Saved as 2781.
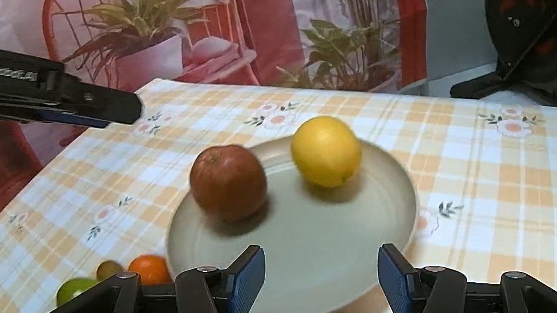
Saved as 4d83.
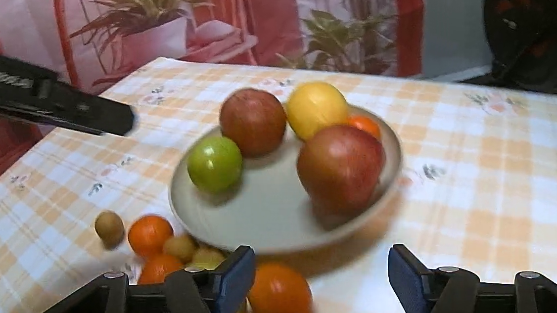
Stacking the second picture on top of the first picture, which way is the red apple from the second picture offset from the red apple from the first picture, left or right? right
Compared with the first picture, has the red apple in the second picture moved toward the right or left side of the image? right
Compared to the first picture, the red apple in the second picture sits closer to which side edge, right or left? right
